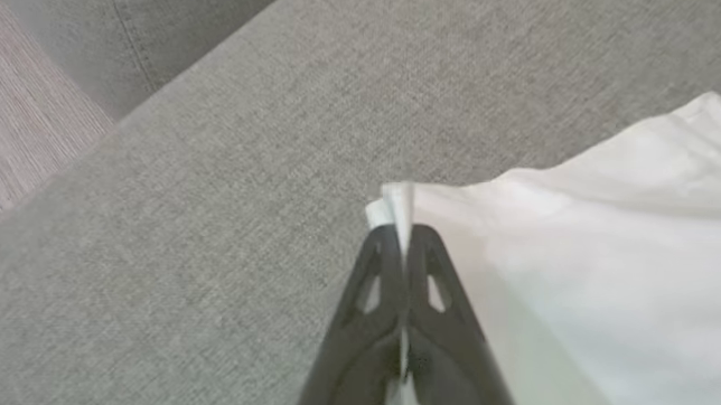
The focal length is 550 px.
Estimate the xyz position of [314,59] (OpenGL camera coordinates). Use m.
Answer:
(-0.014, 0.044, -0.170)

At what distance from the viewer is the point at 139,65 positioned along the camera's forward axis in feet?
0.986

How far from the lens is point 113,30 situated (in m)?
0.281

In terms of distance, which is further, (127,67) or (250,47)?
(127,67)

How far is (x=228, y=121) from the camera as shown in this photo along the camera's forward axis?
168mm

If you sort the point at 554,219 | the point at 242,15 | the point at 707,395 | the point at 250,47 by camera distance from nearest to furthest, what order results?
the point at 707,395, the point at 554,219, the point at 250,47, the point at 242,15

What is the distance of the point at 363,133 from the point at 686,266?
0.088 metres

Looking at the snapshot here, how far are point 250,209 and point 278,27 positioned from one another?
68 mm

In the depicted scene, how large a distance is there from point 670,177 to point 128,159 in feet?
0.508

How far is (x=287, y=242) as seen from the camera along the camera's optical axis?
144mm

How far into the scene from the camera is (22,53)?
25.24 inches

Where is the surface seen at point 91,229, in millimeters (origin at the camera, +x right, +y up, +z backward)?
(-78, -8, -164)

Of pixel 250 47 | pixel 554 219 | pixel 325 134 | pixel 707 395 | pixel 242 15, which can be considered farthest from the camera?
pixel 242 15

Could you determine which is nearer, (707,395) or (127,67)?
(707,395)

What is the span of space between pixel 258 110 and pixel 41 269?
3.03 inches

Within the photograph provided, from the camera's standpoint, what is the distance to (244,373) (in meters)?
0.133

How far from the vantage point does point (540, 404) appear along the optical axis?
0.386 feet

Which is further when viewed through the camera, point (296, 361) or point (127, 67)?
point (127, 67)

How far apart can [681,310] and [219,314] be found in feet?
0.361

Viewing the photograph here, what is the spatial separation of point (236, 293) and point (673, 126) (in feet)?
0.396

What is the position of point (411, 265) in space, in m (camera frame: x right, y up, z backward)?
(0.009, -0.011, -0.092)

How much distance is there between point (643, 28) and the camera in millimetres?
148

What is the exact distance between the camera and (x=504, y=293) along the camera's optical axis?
0.128m
